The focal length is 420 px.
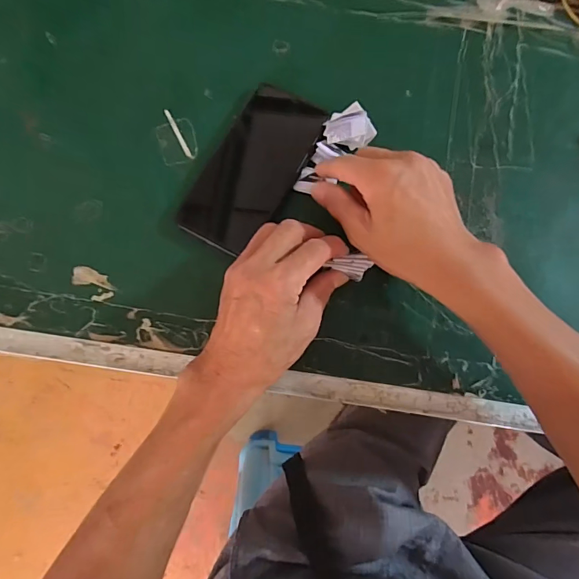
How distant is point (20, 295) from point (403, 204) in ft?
1.075

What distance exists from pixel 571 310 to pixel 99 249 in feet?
1.382

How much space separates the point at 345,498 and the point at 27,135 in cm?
45.5

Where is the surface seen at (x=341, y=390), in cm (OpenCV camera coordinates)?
(4.5, 8.5, 34.7)

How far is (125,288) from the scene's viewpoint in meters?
0.375

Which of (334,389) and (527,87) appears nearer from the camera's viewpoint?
(334,389)

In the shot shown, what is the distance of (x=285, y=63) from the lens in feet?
1.351

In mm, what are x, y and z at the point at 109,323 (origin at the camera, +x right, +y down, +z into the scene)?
(-150, 30, 369)

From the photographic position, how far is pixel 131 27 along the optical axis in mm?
420

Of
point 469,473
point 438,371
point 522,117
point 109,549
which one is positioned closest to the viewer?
point 109,549

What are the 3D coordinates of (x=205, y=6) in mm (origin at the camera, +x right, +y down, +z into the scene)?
(-79, -274, 423)

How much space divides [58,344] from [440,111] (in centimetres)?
40.1

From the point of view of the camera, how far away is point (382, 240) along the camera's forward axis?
11.83 inches

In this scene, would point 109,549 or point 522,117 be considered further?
point 522,117

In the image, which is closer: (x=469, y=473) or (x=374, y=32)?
(x=374, y=32)

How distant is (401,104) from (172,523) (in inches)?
16.09

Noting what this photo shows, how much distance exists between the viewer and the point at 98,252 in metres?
0.380

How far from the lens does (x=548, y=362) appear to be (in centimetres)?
25.6

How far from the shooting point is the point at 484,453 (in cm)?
101.2

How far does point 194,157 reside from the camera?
39.3 centimetres

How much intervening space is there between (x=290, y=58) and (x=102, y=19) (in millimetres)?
182

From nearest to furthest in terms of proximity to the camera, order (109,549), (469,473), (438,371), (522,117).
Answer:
(109,549) → (438,371) → (522,117) → (469,473)

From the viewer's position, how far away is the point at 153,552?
0.304m
